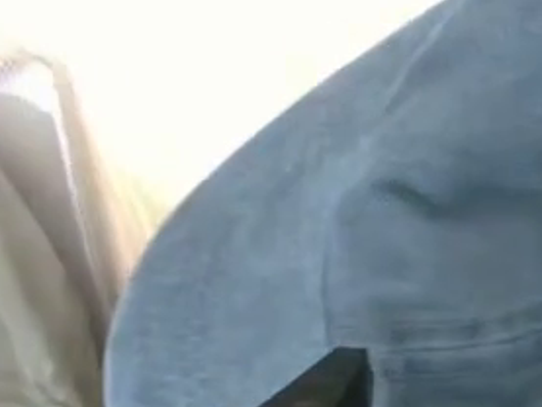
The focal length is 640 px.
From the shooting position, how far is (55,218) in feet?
0.844

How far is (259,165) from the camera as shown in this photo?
17.0 centimetres

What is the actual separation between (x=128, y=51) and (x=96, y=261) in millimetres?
74

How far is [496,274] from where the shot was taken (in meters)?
0.127

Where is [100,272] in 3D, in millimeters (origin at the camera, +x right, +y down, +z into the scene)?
(-59, 26, 245)

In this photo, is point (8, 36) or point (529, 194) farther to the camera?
point (8, 36)

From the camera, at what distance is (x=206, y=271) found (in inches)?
6.75

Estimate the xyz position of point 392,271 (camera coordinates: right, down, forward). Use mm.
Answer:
(26, 14, 134)

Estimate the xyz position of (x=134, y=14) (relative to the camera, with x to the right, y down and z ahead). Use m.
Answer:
(-0.043, -0.062, 0.232)

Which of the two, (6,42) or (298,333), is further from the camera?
(6,42)

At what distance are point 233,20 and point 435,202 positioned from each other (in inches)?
4.17

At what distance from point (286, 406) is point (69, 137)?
19.4 cm

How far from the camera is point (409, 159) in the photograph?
133 mm

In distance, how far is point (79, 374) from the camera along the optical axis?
0.227m

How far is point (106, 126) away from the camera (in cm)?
24.1

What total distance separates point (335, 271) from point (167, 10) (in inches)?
4.82

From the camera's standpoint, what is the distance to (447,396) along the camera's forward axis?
0.419 ft

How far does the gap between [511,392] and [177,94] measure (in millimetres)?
146

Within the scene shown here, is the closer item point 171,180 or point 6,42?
point 171,180

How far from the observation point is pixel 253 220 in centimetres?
16.6

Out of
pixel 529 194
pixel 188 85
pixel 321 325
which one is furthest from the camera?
pixel 188 85

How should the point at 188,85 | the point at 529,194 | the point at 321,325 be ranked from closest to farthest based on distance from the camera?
the point at 529,194 < the point at 321,325 < the point at 188,85

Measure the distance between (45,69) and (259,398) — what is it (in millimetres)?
157
